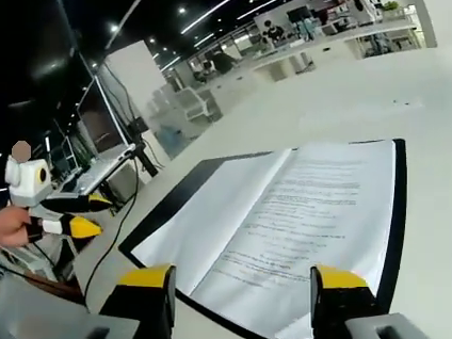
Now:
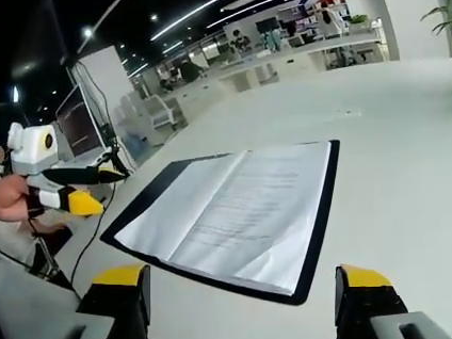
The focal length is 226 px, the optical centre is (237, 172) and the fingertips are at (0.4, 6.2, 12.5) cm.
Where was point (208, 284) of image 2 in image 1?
[241, 334]
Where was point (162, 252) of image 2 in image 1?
[185, 279]
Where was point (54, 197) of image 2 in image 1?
[56, 225]
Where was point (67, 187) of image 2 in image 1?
[66, 214]
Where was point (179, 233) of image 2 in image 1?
[207, 257]
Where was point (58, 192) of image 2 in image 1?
[59, 220]
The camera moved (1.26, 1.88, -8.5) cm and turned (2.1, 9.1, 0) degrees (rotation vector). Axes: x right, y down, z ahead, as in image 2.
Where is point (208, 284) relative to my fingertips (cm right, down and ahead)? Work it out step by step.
Match in image 1: (241, 334)
Lens distortion: too large to triangulate
Depth by eye ≈ 25.0 cm
Right of the camera ≈ -3.6 cm
Down from the camera ≈ 13.7 cm
Offset = (right, down, depth) - fingertips = (-3.6, 13.7, 25.0) - (0.4, 6.2, 12.5) = (-4.0, 7.5, 12.5) cm
Between the fingers? no
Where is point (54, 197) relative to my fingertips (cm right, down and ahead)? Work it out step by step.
Match in image 1: (56, 225)
Lens distortion: too large to triangulate
Depth by eye ≈ 21.5 cm
Right of the camera ≈ -23.1 cm
Down from the camera ≈ 3.2 cm
Offset = (right, down, depth) - fingertips = (-23.1, 3.2, 21.5) - (0.4, 6.2, 12.5) = (-23.5, -3.0, 9.0) cm
Between the fingers? no
